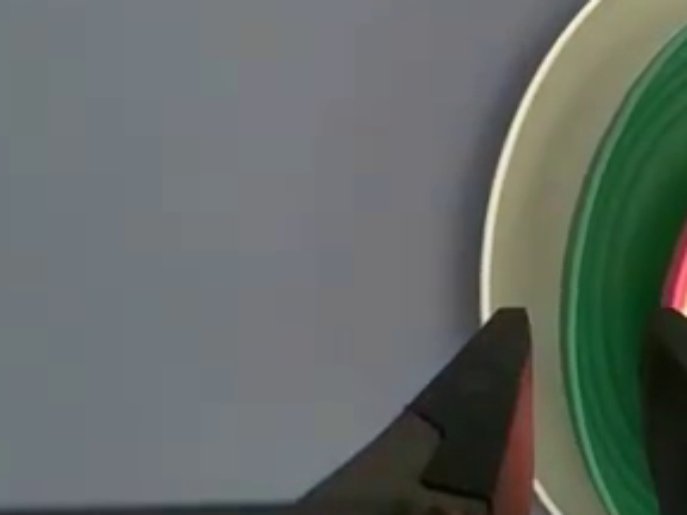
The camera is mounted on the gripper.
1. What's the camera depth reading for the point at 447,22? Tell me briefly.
Maybe 9.9 inches.
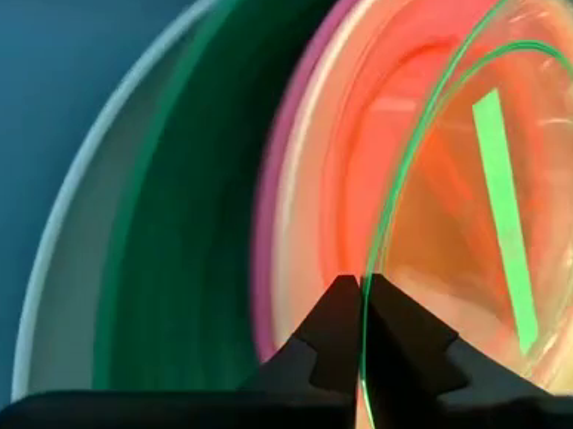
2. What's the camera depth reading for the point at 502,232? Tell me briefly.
Maybe 6.7 inches.
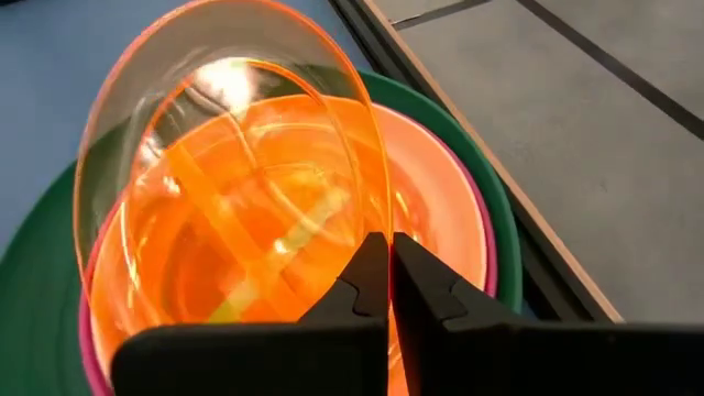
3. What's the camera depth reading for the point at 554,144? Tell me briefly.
Maybe 50.1 inches.
